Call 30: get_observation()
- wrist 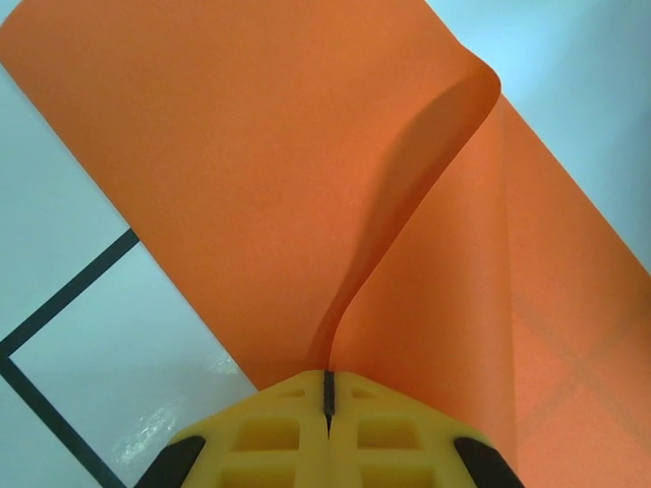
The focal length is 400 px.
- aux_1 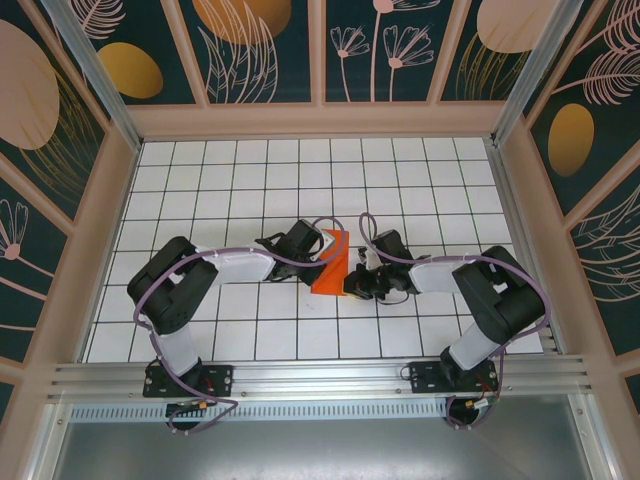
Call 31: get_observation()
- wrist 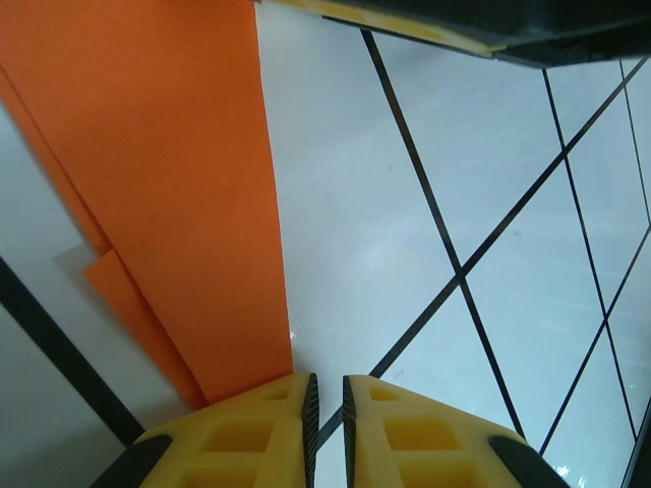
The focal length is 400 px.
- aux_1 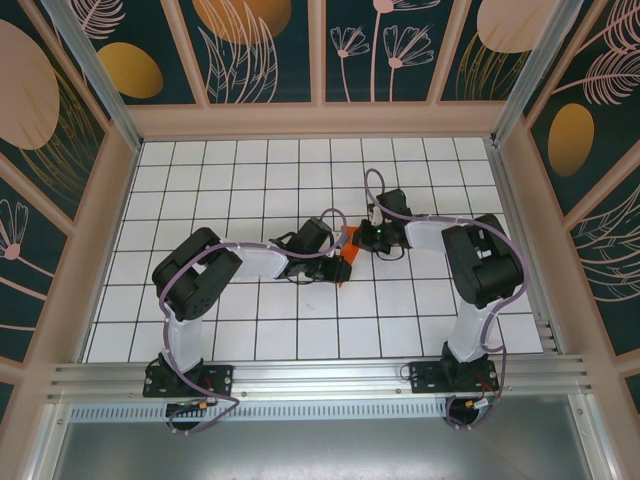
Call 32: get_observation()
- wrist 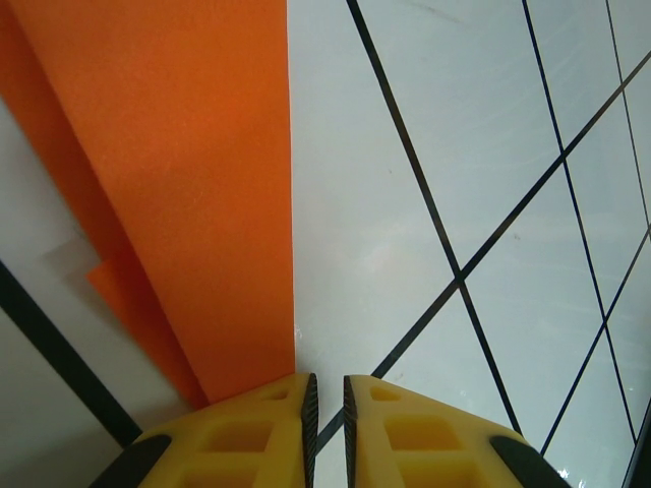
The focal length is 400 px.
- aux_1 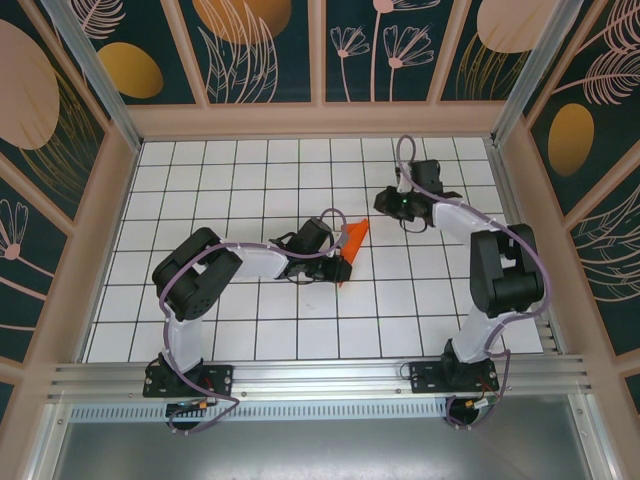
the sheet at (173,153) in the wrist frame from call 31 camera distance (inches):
3.0
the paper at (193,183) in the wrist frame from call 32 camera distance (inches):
2.9
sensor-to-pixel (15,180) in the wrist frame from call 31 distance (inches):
2.5
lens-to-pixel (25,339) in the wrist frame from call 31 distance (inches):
2.5
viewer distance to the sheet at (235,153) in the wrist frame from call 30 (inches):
3.9
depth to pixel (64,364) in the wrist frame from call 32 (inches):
2.7
